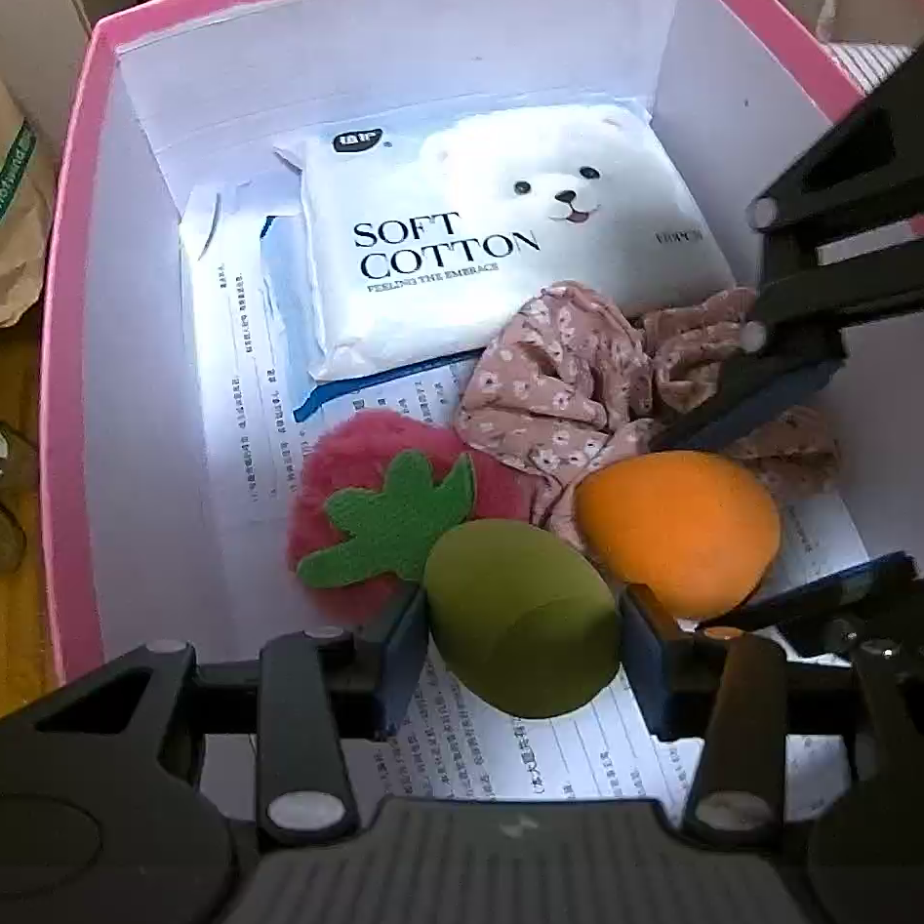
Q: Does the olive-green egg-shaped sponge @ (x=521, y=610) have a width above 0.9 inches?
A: Yes
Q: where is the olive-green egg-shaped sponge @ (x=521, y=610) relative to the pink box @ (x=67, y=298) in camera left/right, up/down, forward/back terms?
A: Right: 3.8 inches, down: 2.5 inches, forward: 0.4 inches
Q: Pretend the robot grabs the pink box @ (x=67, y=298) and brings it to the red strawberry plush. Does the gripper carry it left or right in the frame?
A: Right
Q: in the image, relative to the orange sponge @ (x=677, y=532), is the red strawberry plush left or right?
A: Left
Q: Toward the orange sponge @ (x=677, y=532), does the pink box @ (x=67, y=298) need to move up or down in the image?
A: Down
